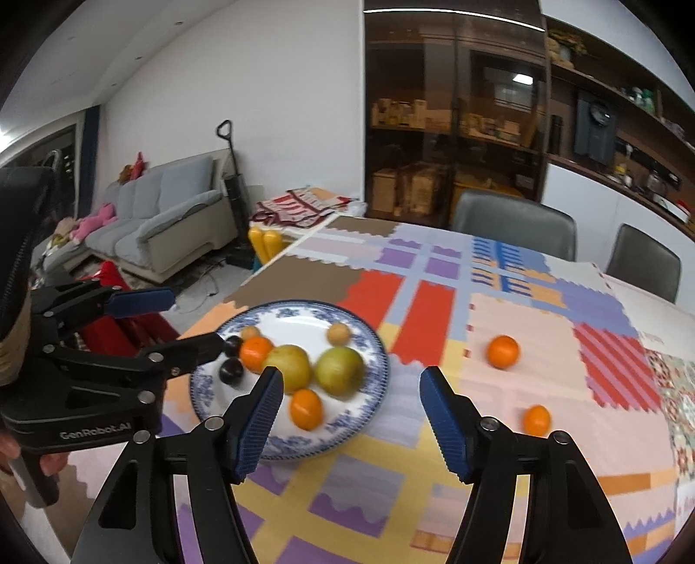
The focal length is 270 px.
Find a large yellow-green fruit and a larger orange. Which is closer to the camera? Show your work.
Large yellow-green fruit: pixel (339, 368), depth ~ 22.8 cm
Larger orange: pixel (503, 353), depth ~ 25.8 cm
Depths: 22.8 < 25.8
Answer: large yellow-green fruit
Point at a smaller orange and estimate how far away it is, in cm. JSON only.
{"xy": [305, 406], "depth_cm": 21.3}
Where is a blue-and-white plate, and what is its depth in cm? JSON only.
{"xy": [290, 322], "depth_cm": 33.6}
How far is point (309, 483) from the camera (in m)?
0.181
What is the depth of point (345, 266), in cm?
46.2
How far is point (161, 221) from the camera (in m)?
1.315
